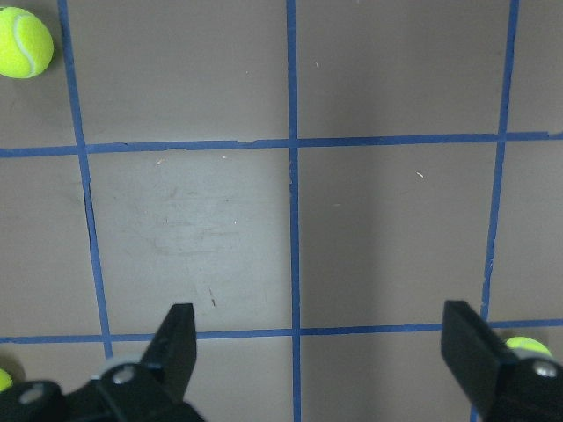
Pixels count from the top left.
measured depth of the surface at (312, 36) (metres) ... 0.442
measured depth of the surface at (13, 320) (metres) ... 0.511
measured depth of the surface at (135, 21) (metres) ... 0.435
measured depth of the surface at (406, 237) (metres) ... 0.497
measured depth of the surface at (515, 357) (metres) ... 0.108
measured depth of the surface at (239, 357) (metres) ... 0.531
